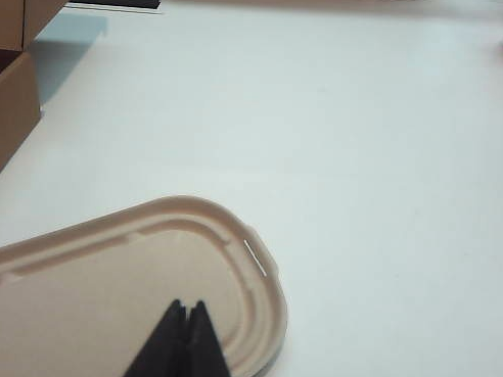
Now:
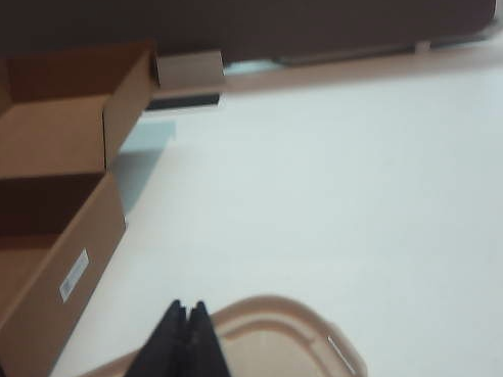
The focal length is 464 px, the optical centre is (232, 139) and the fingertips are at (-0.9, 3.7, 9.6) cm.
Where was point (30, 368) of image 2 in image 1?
out of view
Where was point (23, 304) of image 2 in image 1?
out of view
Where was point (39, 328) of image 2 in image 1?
out of view
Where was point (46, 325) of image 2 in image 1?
out of view
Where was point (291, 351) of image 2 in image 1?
[205, 250]
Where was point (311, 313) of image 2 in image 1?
[231, 217]
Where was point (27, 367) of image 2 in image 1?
out of view
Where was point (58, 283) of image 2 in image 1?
out of view
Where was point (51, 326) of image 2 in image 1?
out of view
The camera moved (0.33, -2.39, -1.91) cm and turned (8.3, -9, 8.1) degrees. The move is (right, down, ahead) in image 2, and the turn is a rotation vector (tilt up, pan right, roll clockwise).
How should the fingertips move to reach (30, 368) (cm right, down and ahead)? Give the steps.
Match in image 1: out of view, so can't triangulate
Depth ≈ 28.4 cm
Right of the camera = (x − centre x) × depth ÷ focal length = (30 − 232) × 28.4 ÷ 464 = -12.4 cm
Down from the camera = (y − centre y) × depth ÷ focal length = (368 − 139) × 28.4 ÷ 464 = 14.0 cm
From the fingertips = (right, down, depth) − fingertips = (-12.4, 14.0, 28.4) − (-0.9, 3.7, 9.6) = (-11.5, 10.3, 18.8) cm
Would closing now pinch that exact spot? no
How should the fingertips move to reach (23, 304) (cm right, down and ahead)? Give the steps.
Match in image 1: out of view, so can't triangulate
Depth ≈ 28.0 cm
Right of the camera = (x − centre x) × depth ÷ focal length = (23 − 232) × 28.0 ÷ 464 = -12.6 cm
Down from the camera = (y − centre y) × depth ÷ focal length = (304 − 139) × 28.0 ÷ 464 = 10.0 cm
From the fingertips = (right, down, depth) − fingertips = (-12.6, 10.0, 28.0) − (-0.9, 3.7, 9.6) = (-11.7, 6.3, 18.4) cm
Would closing now pinch that exact spot? no
